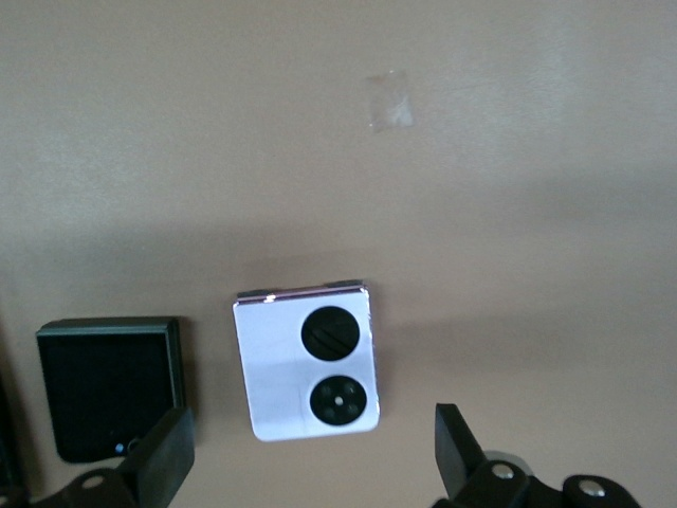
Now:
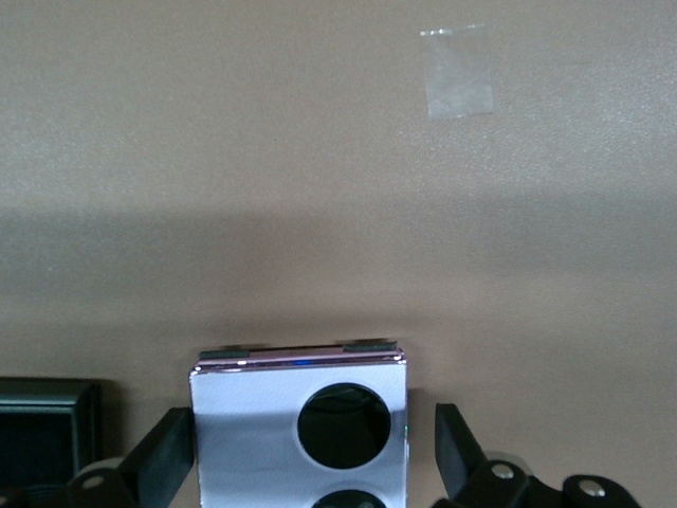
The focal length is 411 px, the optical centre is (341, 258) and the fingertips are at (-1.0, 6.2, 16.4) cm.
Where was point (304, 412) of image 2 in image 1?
[304, 325]
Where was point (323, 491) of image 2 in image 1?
[320, 377]
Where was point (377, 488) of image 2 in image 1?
[355, 374]
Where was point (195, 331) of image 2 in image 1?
[233, 281]
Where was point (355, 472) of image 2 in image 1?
[340, 363]
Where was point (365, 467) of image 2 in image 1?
[346, 359]
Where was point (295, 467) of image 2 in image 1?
[302, 362]
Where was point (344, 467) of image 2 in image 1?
[332, 360]
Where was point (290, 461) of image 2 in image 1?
[298, 359]
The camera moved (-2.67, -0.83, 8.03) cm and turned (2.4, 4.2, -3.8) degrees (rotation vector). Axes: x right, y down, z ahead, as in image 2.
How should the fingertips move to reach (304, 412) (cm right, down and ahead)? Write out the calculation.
In image 1: (304, 325)
Lens distortion: small
With the camera's turn undone = (304, 325) rotated by (-2.4, -4.2, 3.8) degrees = (268, 340)
Disparity in y = 340 - 412 = -72 px
Pixels from centre = 340 - 258 = 82 px
Depth = (focal length * move down - pixels from centre * move ahead) / disparity = (411 * (-0.83) - 82 * 8.03) / (-72) = (-341.13 - 658.46) / (-72) = -999.59 / (-72) = 13.9 cm
Right of the camera = (x - centre x) * depth / focal length = (304 - 341) * 13.9 / 411 = -1.3 cm
Down from the camera = (y - centre y) * depth / focal length = (412 - 258) * 13.9 / 411 = 5.2 cm
From the fingertips = (right, down, depth) - fingertips = (-1.3, 5.2, 13.9) - (-1.0, 6.2, 16.4) = (-0.3, -1.0, -2.5) cm
Is that point where the fingertips would close? maybe
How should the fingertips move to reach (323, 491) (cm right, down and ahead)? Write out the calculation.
In image 1: (320, 377)
Lens distortion: small
With the camera's turn undone = (320, 377) rotated by (-2.4, -4.2, 3.8) degrees = (281, 394)
Disparity in y = 394 - 491 = -97 px
Pixels from centre = 394 - 258 = 136 px
Depth = (focal length * move down - pixels from centre * move ahead) / disparity = (411 * (-0.83) - 136 * 8.03) / (-97) = (-341.13 - 1092.08) / (-97) = -1433.21 / (-97) = 14.8 cm
Right of the camera = (x - centre x) * depth / focal length = (323 - 341) * 14.8 / 411 = -0.6 cm
Down from the camera = (y - centre y) * depth / focal length = (491 - 258) * 14.8 / 411 = 8.4 cm
From the fingertips = (right, down, depth) - fingertips = (-0.6, 8.4, 14.8) - (-1.0, 6.2, 16.4) = (0.4, 2.2, -1.6) cm
Is that point where the fingertips would close? no
